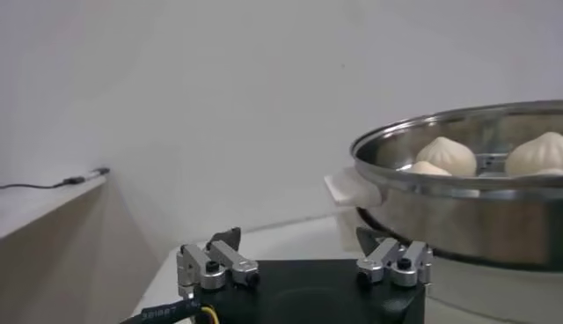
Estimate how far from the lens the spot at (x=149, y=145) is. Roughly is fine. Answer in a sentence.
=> I'd say 0.62 m.
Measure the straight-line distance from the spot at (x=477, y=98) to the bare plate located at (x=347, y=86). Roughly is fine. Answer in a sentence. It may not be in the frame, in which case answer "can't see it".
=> can't see it
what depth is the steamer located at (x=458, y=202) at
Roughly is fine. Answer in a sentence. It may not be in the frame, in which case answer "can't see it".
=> That's 0.22 m.
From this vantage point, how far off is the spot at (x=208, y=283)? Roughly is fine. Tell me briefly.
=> 0.15 m or so.
